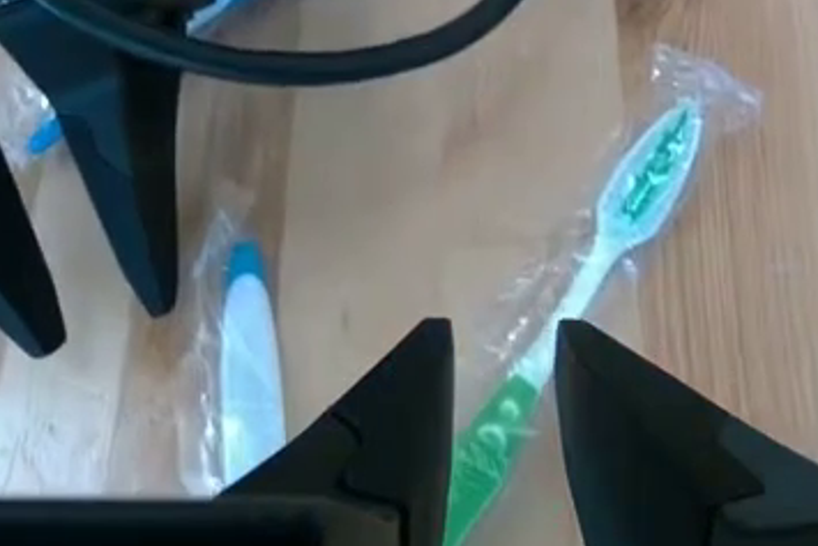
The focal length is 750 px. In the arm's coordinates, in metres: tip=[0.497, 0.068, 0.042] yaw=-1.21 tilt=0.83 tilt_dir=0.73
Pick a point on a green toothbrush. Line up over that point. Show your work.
Green toothbrush: at (593, 277)
Going straight down, the gripper lands at: (574, 401)
Offset right in the picture ≈ 0.006 m
Offset up in the picture ≈ 0.025 m
Picture right, in the arm's axes = (cos(yaw), sin(yaw)) = (cos(-1.21), sin(-1.21)) = (0.353, -0.936)
Picture up, in the arm's axes = (-sin(yaw), cos(yaw)) = (0.936, 0.353)
Move = offset right × picture right + offset up × picture up = 0.006 × (0.353, -0.936) + 0.025 × (0.936, 0.353) = (0.026, 0.003) m
New position = tip + move = (0.497, 0.068) + (0.026, 0.003) = (0.523, 0.071) m
Length of the move = √(0.026² + 0.003²) = 0.026 m
Lined up to begin with (within 0.02 m)? 0.026 ≥ 0.02, so no
